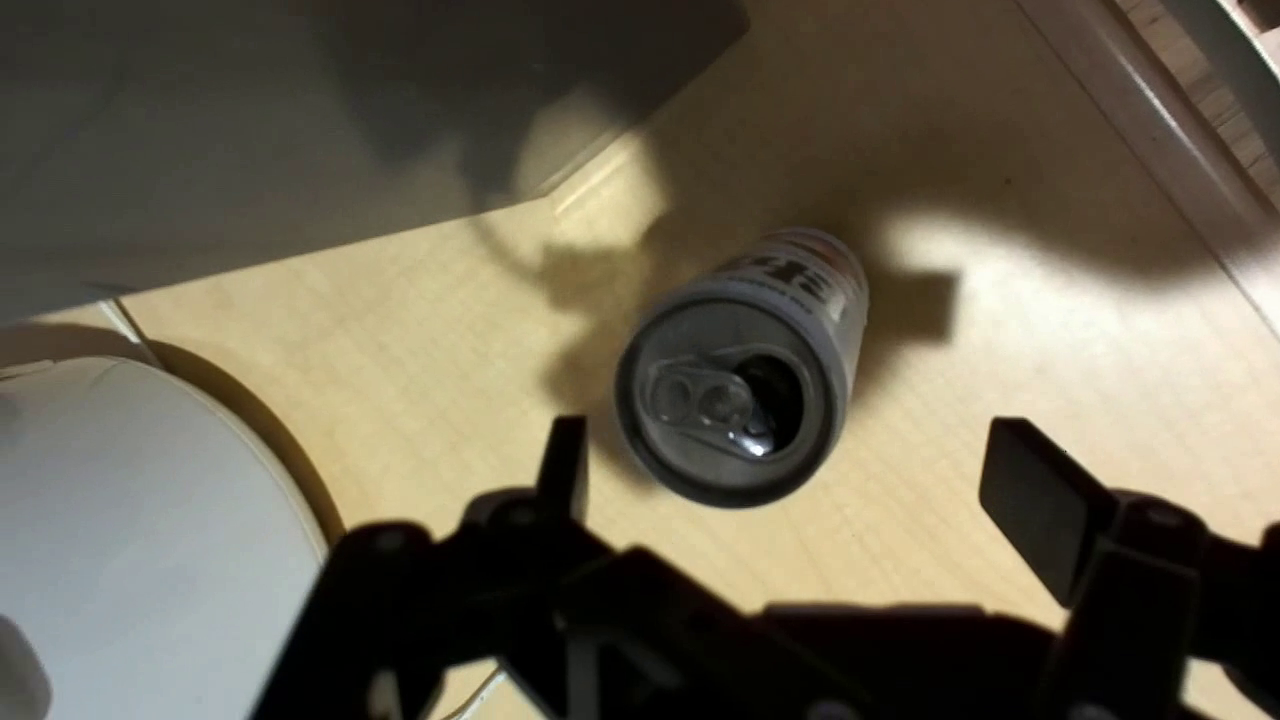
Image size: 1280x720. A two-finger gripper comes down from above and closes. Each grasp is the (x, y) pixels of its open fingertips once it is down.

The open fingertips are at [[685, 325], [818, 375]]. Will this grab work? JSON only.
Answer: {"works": false, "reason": "too_narrow"}

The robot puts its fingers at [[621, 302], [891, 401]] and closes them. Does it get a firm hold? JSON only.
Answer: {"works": true}

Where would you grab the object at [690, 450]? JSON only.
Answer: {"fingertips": [[629, 284], [867, 454]]}

